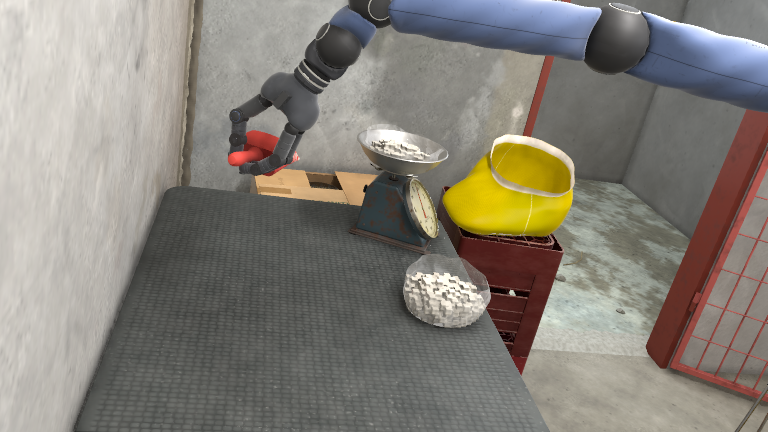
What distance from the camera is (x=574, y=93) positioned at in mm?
4682

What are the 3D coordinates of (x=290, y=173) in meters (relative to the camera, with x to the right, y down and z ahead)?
(-0.294, -0.134, 2.050)

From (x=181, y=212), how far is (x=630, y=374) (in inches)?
77.19

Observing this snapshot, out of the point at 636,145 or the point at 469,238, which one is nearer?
the point at 469,238

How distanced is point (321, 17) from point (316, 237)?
726 millimetres

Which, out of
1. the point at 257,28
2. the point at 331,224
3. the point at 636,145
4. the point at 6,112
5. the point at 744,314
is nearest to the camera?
the point at 6,112

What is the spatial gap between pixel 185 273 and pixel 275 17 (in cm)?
91.3

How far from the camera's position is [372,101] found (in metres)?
2.063

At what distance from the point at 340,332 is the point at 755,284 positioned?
210.1cm

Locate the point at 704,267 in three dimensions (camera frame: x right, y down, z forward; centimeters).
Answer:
(125.3, 20.1, 254.9)

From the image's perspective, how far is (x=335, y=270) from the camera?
145.8 cm

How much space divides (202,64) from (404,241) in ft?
2.765

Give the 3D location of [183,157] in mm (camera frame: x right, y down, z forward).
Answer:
(-630, -184, 2047)

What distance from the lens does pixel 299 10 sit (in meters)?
1.912

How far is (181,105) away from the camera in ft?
6.180

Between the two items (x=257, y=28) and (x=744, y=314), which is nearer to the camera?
(x=257, y=28)

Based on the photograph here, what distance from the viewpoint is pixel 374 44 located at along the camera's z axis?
1.987 m

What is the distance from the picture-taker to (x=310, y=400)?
1.055 metres

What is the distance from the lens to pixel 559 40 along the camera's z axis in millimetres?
1092

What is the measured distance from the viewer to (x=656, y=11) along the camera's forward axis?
4.512 meters

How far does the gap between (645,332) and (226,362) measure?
2.420 metres

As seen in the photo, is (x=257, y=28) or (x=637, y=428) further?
(x=637, y=428)

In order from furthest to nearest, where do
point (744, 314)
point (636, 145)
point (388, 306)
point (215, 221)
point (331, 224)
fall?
point (636, 145) → point (744, 314) → point (331, 224) → point (215, 221) → point (388, 306)
